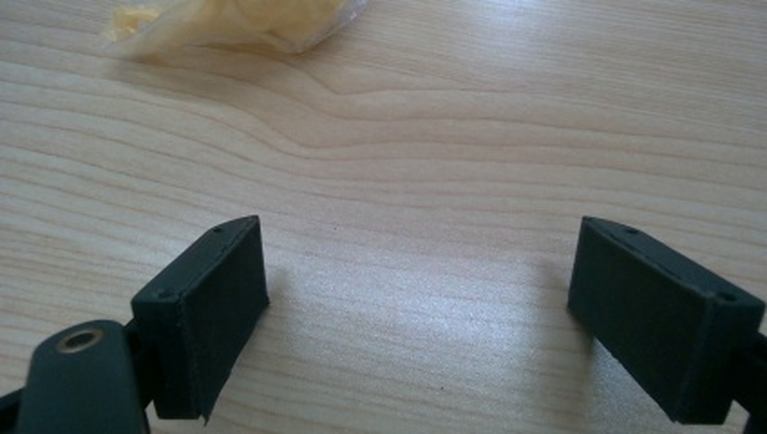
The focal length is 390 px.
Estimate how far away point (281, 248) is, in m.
0.111
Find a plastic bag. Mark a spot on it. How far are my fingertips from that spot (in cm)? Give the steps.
Where the fingertips would meet: at (413, 239), depth ≈ 11.2 cm
Plastic bag: at (288, 24), depth ≈ 13.8 cm
Forward = object depth - fingertip depth = 13.8 - 11.2 = 2.6 cm
Right of the fingertips ≈ -4.2 cm
Down from the fingertips ≈ -7.4 cm
Straight-line distance = √(forward² + right² + down²) = √(2.6² + (-4.2)² + (-7.4)²) = 8.9 cm
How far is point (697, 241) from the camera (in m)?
0.112
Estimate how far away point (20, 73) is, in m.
0.143
